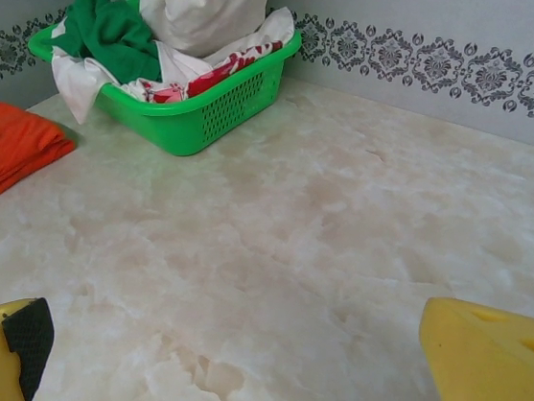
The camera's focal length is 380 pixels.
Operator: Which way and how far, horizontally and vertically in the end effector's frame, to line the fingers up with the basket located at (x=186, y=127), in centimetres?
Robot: Move the gripper 5.3 cm left and 6.6 cm down.
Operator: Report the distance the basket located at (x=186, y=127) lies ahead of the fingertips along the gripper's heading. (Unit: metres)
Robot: Approx. 0.342 m.
